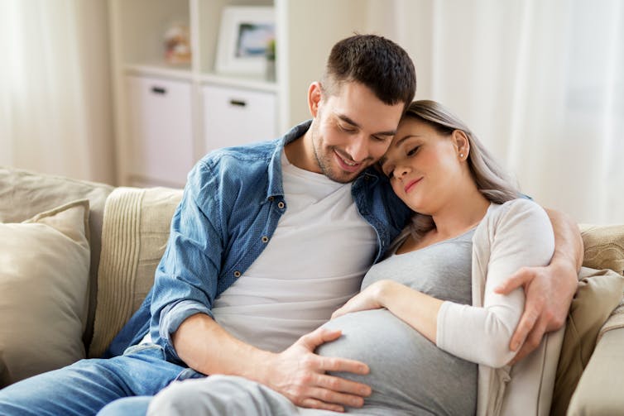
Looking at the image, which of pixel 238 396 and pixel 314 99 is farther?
pixel 314 99

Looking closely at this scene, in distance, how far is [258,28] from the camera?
11.7ft

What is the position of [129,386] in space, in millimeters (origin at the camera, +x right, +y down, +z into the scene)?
(-388, 380, 1721)

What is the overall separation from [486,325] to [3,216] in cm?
126

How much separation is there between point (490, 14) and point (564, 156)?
594mm

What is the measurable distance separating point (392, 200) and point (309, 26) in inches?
59.5

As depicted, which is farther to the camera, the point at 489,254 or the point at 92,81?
the point at 92,81

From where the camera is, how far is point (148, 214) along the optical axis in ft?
6.75

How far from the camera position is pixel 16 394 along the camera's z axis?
5.14 ft

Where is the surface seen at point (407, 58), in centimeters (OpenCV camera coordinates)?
(21, -33, 181)

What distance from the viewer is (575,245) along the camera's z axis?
5.75 feet

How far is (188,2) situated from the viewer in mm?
4043

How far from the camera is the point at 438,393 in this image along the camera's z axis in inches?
61.4

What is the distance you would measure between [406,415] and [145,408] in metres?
0.49

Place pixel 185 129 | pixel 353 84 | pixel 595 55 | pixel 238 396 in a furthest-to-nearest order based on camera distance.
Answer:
pixel 185 129 → pixel 595 55 → pixel 353 84 → pixel 238 396

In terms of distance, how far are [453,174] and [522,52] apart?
132 centimetres

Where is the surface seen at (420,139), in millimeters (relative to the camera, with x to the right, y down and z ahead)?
(242, -153, 1799)

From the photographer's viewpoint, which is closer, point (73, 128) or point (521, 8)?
point (521, 8)

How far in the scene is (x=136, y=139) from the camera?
154 inches

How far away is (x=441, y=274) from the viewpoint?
1665 millimetres

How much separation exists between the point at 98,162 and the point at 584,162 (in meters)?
2.30

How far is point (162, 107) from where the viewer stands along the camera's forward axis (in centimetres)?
375

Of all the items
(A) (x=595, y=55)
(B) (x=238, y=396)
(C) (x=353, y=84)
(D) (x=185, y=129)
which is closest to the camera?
(B) (x=238, y=396)
